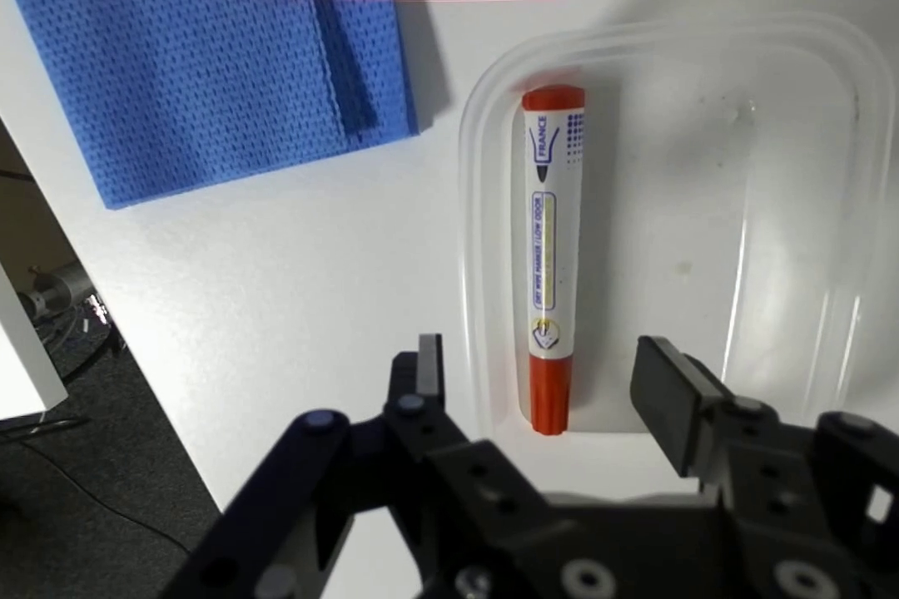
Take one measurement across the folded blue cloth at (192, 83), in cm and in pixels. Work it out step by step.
Real size ≈ 12.9 cm
Opposite edges: (61, 105), (402, 49)
Size in pixels = √((402 - 61)² + (105 - 49)²) = 346 px
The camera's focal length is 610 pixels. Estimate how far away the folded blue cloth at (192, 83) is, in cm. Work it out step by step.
Depth = focal length · real size / size in pixels = 610 · 12.9 / 346 = 22.7 cm
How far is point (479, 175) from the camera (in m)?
0.233
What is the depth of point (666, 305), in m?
0.242
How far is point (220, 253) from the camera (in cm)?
25.8
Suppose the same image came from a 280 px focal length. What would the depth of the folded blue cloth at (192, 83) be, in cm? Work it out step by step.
Depth = focal length · real size / size in pixels = 280 · 12.9 / 346 = 10.4 cm
